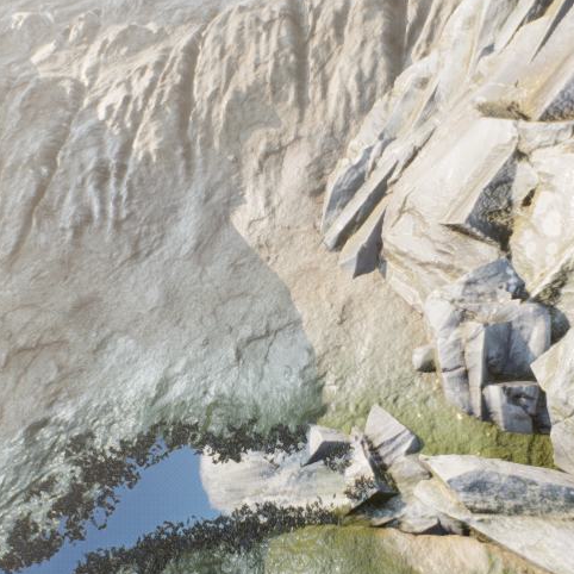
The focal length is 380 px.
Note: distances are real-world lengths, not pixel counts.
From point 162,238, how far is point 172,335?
25.0 feet

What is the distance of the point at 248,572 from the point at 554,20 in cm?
2031

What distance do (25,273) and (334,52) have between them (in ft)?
82.6

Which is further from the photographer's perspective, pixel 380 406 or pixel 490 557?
pixel 380 406

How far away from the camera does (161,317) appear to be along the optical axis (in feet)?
65.8

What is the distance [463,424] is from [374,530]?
4.17 m

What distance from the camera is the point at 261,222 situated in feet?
74.3

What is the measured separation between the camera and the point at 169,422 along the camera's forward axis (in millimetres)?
15295

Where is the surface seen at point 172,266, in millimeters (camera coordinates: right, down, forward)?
(-6797, -1137, 22308)

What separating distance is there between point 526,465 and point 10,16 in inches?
2754

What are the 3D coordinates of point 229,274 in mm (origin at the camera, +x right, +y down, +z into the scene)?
(-3188, -598, 20685)

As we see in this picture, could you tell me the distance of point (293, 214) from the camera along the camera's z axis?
21.8 m

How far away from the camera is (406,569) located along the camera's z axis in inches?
334

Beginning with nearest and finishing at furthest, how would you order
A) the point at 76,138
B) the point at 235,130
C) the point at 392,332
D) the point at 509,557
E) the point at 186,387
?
the point at 509,557
the point at 392,332
the point at 186,387
the point at 235,130
the point at 76,138

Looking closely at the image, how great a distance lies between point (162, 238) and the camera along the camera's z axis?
78.6 feet

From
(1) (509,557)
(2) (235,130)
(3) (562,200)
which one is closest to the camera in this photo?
(1) (509,557)

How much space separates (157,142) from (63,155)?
7.79m

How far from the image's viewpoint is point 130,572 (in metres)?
10.6

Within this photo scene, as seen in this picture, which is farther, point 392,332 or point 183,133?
point 183,133

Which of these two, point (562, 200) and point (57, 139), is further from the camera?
point (57, 139)

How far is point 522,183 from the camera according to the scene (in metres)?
13.1

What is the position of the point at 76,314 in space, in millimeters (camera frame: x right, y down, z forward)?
(-12084, 1675, 21459)

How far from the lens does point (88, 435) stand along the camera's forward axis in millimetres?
15614
